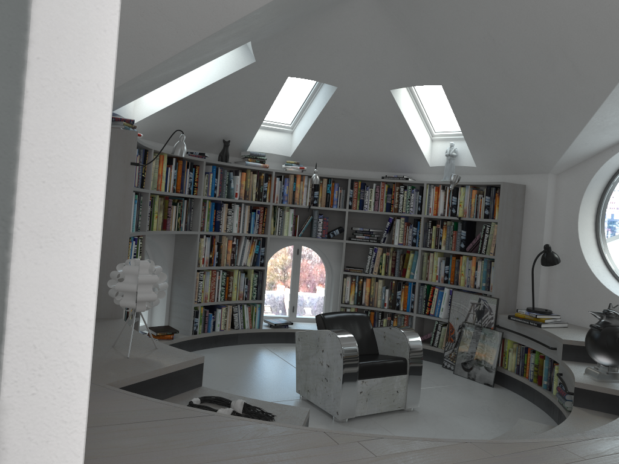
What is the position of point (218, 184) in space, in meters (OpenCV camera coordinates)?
(-1.00, -0.35, 5.90)

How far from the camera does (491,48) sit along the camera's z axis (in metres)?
4.42

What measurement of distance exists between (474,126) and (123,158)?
3485mm

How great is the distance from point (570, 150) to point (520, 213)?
0.93 meters

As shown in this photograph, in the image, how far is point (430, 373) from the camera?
562cm

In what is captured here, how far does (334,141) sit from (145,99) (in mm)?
2344

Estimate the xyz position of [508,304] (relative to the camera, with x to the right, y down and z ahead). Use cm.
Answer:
(210, 94, 564)

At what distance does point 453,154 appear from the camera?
611 centimetres

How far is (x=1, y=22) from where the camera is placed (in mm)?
1012

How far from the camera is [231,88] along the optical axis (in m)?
5.18

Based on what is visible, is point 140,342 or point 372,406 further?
point 372,406

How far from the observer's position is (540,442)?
219cm

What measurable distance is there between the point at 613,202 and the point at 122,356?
114 feet

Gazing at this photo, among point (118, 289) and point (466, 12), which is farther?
point (466, 12)

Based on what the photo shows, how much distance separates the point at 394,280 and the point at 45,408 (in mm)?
5522

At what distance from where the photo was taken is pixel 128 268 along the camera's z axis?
2942 mm

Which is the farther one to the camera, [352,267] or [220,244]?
[352,267]

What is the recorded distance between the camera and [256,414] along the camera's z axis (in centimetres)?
266

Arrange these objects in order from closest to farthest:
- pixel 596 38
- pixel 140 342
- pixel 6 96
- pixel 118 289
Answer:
1. pixel 6 96
2. pixel 118 289
3. pixel 140 342
4. pixel 596 38

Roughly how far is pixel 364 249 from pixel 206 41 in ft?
13.4

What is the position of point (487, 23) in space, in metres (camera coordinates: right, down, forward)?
(1.40, -1.51, 4.22)

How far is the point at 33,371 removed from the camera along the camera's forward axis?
3.47ft

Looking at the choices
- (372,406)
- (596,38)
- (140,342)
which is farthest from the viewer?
(372,406)
